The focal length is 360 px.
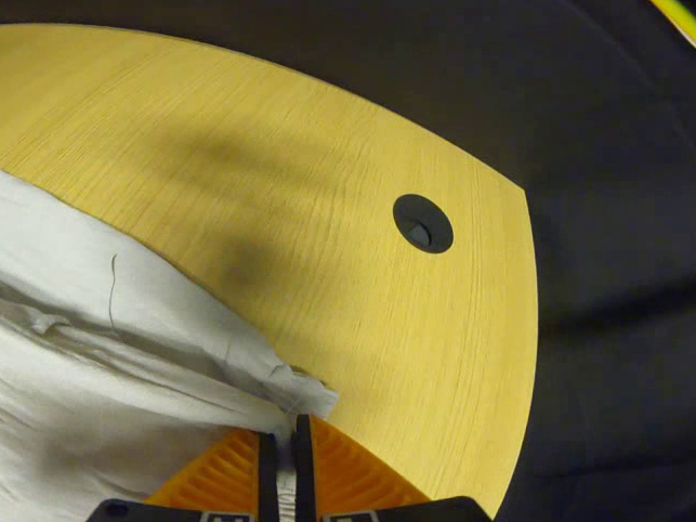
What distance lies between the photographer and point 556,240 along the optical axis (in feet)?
1.378

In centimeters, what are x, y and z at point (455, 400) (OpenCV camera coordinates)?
(7.4, 10.0, 20.3)

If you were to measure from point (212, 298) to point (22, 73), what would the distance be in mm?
316

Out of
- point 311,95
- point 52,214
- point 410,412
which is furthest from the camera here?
point 311,95

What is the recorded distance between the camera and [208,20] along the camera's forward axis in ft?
0.804

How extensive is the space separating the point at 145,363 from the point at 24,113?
9.39 inches

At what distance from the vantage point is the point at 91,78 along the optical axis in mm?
193

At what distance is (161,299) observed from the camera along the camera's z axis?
14.2cm

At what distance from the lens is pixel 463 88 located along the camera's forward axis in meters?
0.294

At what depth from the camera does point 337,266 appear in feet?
0.682

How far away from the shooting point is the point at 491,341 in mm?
244

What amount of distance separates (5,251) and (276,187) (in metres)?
0.172

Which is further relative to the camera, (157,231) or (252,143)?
(252,143)

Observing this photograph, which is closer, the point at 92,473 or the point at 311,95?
the point at 92,473

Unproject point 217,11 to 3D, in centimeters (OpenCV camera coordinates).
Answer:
(-10.8, -28.0, 23.7)

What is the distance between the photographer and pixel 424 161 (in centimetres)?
31.4

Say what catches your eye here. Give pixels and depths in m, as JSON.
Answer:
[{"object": "table", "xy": [252, 194], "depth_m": 0.205}]
